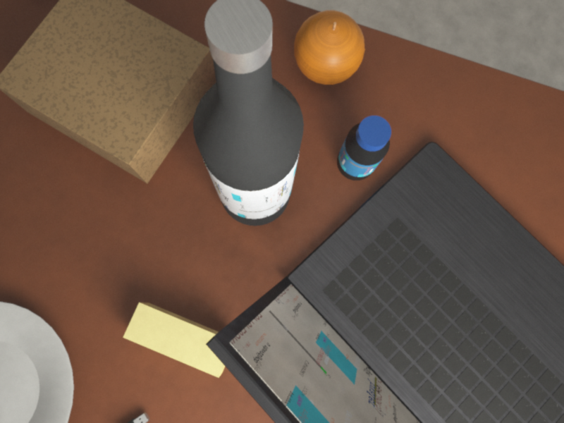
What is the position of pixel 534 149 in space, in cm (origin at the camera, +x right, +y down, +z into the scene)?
(28.5, -7.0, 51.9)

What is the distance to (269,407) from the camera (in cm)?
26.5

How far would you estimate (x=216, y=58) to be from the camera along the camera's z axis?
213 millimetres

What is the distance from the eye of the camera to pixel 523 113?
0.528m

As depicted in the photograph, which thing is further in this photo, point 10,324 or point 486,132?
point 486,132

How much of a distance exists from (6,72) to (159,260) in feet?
0.766

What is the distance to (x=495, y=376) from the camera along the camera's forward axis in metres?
0.455

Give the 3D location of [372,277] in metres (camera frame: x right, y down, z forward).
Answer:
(0.093, 0.067, 0.471)

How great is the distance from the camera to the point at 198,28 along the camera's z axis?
53.7 cm

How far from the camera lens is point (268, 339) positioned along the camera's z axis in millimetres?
322

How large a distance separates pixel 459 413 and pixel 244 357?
27.9 centimetres

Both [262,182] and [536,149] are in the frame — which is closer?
[262,182]

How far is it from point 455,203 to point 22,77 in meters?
0.454

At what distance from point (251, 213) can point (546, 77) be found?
141.6 cm

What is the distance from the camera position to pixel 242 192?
0.351 m

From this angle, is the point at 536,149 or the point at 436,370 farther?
the point at 536,149

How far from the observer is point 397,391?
45.0 centimetres
